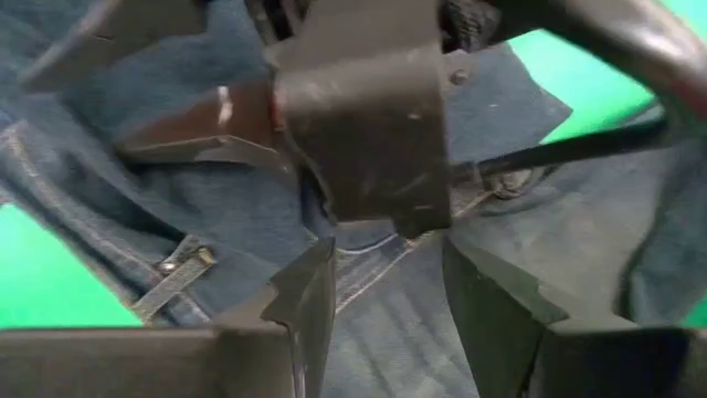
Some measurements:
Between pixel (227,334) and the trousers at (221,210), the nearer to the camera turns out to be pixel (227,334).
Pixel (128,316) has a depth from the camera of 25.7 cm.
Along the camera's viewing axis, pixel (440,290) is 26.2 cm out.
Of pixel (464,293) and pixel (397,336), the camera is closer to pixel (464,293).
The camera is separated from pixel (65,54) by 10.7 cm.
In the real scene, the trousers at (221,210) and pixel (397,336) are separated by 15.5 cm, point to point.
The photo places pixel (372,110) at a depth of 7.0 cm.
